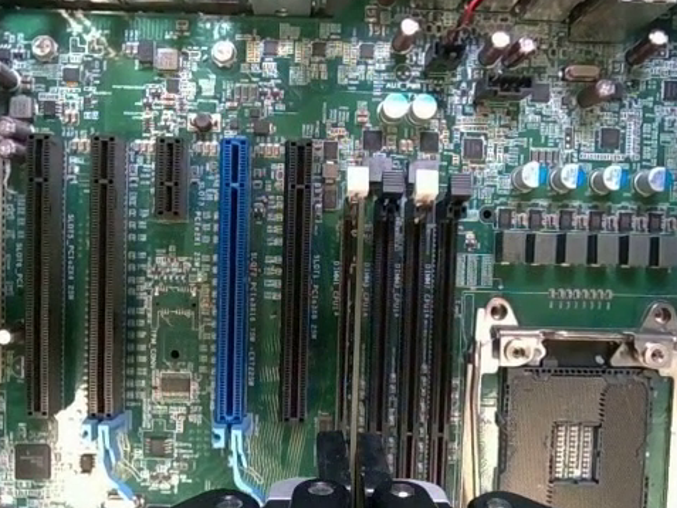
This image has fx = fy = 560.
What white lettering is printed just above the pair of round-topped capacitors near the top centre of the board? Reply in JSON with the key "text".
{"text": "AUX_PWR"}
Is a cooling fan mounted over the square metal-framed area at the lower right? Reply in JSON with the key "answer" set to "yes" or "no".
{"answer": "no"}
Quick one: depth of the CPU socket at column 575, row 444? Give it in inches.
7.4
Find the distance between the surface at column 254, row 363 and the camera. Give it in inches.
7.1
How far into the scene is the surface at column 64, row 210, counting from the camera? Give it in inches.
6.9
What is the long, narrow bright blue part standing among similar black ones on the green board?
It is an expansion card slot on a computer motherboard.
